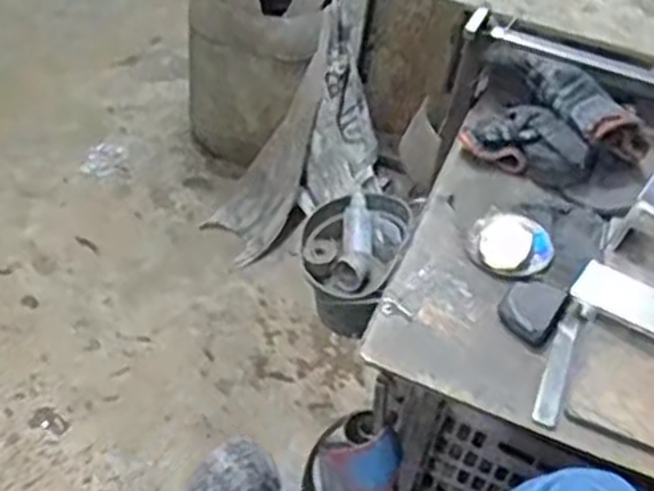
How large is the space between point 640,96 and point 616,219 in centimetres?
16.4

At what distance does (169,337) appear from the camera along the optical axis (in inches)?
59.78

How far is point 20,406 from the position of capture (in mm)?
1390

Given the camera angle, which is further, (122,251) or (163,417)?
(122,251)

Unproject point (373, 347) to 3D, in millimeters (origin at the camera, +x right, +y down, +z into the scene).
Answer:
(41, 90, 748)

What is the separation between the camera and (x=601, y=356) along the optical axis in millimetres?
777

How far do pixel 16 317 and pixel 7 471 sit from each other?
0.32 m

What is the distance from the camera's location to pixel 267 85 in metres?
1.63

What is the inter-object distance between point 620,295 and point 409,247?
0.666ft

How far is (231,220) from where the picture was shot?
1.71 m

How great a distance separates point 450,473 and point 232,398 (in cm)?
50.7

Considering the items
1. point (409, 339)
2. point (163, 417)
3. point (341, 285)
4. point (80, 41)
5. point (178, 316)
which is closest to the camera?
point (409, 339)

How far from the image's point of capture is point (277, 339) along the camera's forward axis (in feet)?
5.07

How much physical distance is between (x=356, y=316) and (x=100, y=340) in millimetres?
764

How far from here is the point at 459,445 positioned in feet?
3.31

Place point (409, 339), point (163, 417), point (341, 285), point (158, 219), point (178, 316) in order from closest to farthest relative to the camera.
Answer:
point (409, 339), point (341, 285), point (163, 417), point (178, 316), point (158, 219)

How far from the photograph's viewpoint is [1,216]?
1682mm

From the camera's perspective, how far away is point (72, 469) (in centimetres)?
131.8

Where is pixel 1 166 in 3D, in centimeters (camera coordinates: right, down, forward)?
(-68.4, -16.6, 176.9)

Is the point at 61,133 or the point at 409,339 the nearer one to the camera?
the point at 409,339

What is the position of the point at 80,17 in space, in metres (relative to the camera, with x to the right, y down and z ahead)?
(-0.685, -0.631, 2.333)

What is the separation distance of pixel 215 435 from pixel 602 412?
2.611 feet
